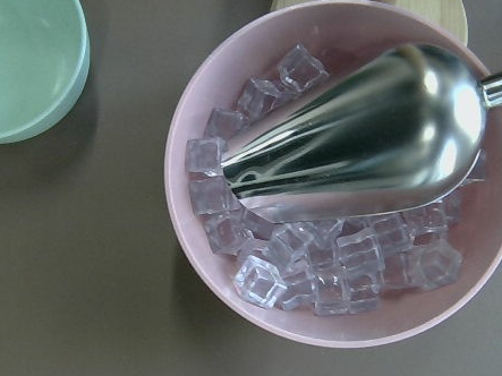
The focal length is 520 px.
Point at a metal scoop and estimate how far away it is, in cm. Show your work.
Pixel: (384, 142)
Opposite edges: (397, 48), (466, 176)
Span in pixels = √((466 − 397)² + (176 − 48)²) = 145 px
True span ≈ 8.0 cm
Distance = focal length × true span ÷ span in pixels = 520 × 8.0 ÷ 145 = 28.7 cm
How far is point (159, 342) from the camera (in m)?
0.37
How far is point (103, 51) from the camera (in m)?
0.40
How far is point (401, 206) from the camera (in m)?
0.30
